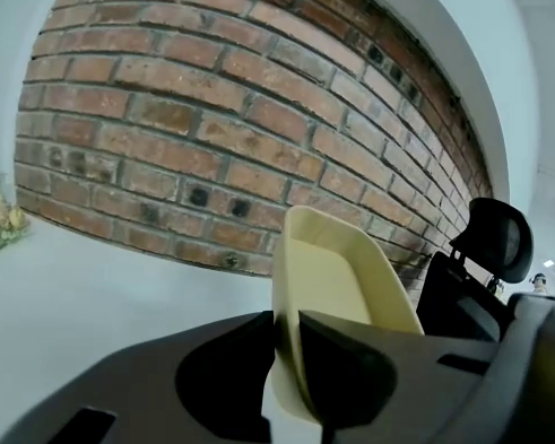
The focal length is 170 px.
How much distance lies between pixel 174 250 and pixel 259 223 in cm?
18.2

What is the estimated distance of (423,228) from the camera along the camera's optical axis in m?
0.49

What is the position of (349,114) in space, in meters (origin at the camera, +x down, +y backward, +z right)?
(-0.211, -0.291, 0.141)

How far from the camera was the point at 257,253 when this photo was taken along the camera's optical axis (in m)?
0.36

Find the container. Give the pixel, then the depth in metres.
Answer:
(338,279), 0.157 metres

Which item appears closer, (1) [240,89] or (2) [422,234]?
(1) [240,89]

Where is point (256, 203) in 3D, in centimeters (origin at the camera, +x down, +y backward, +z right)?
(-3.4, -31.8, -4.0)

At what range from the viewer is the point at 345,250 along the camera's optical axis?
0.18m

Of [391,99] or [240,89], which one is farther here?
[391,99]

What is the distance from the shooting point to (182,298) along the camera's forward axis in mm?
251

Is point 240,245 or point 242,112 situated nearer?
point 242,112

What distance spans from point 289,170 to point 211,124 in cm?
15.5

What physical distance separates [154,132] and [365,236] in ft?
1.11

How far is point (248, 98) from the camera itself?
24.3cm

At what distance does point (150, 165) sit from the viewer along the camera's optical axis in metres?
0.24

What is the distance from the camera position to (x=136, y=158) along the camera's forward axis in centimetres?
23.1

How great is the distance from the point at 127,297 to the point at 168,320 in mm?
78

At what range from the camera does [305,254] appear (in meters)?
0.16
